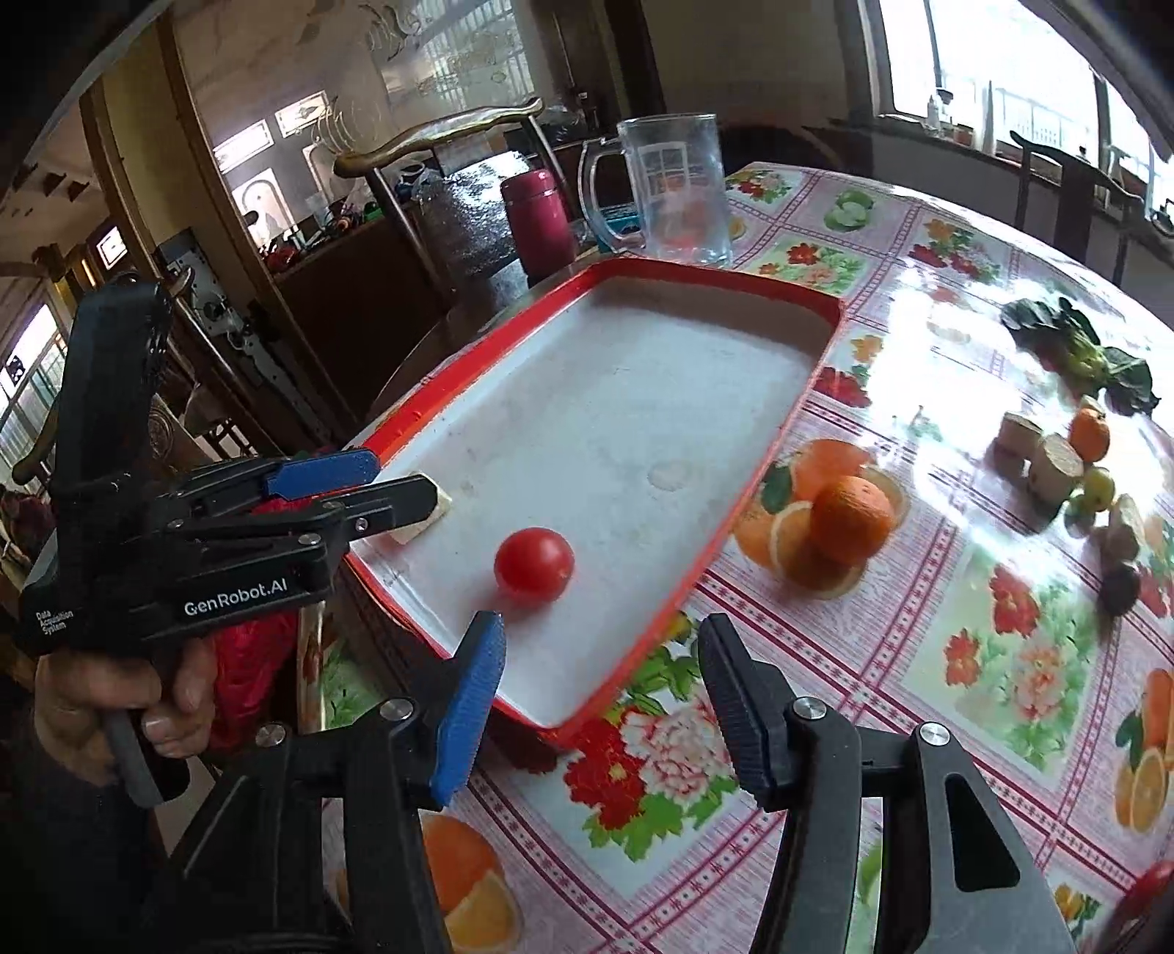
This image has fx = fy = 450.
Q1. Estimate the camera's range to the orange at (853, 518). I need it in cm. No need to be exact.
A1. 15 cm

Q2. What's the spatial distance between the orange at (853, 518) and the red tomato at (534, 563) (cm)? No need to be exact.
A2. 13 cm

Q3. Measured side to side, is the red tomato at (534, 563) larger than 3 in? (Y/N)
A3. N

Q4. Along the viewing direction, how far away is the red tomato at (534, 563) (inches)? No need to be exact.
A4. 7 in

